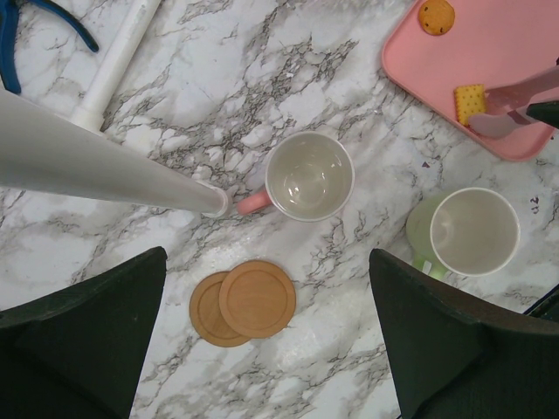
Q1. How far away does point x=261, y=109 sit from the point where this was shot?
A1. 0.42 m

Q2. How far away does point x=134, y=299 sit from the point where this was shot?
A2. 0.12 m

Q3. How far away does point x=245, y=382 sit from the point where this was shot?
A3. 0.41 m

